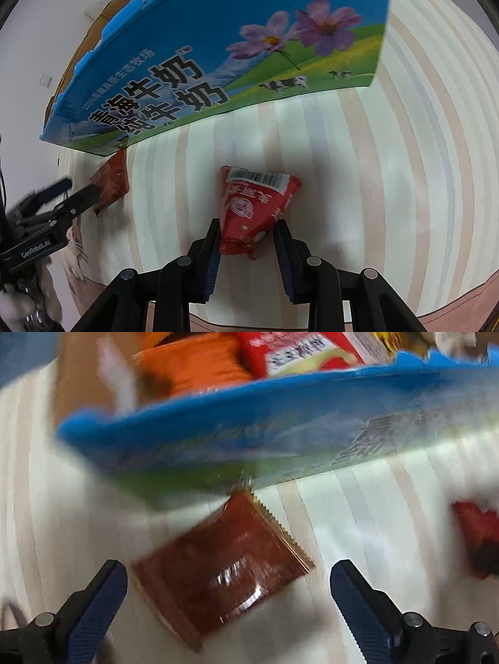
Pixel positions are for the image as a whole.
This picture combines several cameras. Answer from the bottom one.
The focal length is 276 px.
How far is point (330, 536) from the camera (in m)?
0.160
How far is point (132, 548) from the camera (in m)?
0.157
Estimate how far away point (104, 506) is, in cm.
16.2
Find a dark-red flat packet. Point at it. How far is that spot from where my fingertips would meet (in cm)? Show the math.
Where the fingertips would meet: at (229, 556), depth ~ 13.1 cm
Dark-red flat packet: at (221, 575), depth ~ 15.4 cm
Forward = object depth - fingertip depth = 15.4 - 13.1 = 2.3 cm
Right of the fingertips ~ -0.5 cm
Down from the fingertips ~ 1.8 cm
Total distance = sqrt(forward**2 + right**2 + down**2) = sqrt(2.3**2 + (-0.5)**2 + 1.8**2) = 3.0 cm
